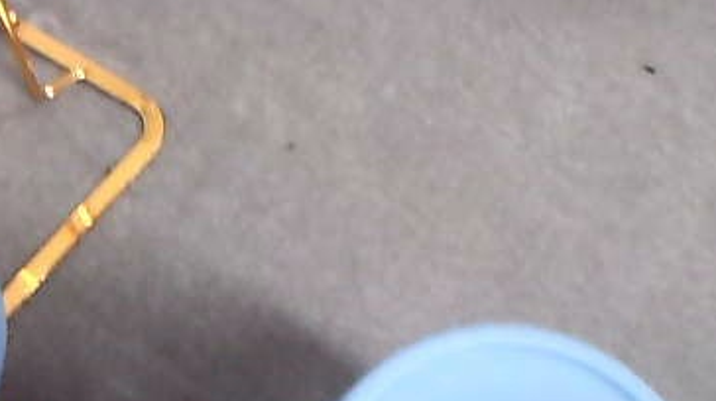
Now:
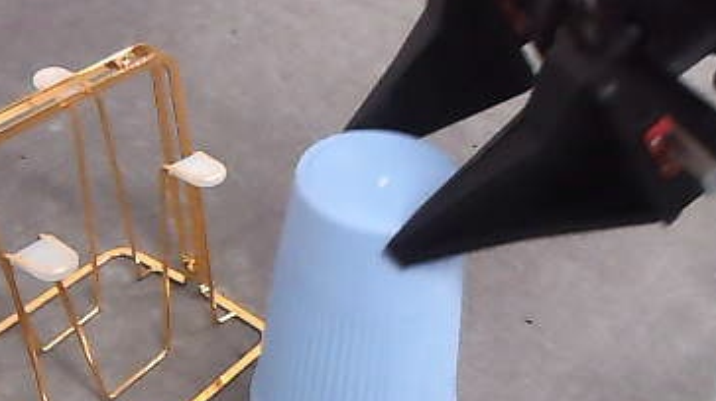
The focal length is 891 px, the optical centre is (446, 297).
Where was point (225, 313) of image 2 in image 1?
[56, 73]
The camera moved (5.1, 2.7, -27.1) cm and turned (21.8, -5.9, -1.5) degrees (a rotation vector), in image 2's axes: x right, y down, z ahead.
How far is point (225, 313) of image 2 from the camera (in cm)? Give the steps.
Same point in image 1: (56, 73)
Lens distortion: small
Corrected for the turn = (56, 73) rotated by (-21.8, 5.9, 1.5) degrees = (170, 411)
Disparity in y = 411 - 313 = 98 px
Pixels from centre = 411 - 297 = 114 px
Depth = (focal length * move down - pixels from centre * move ahead) / disparity = (891 * 2.7 - 114 * (-27.1)) / 98 = (2405.7 - (-3089.4)) / 98 = 5495.1 / 98 = 56.1 cm
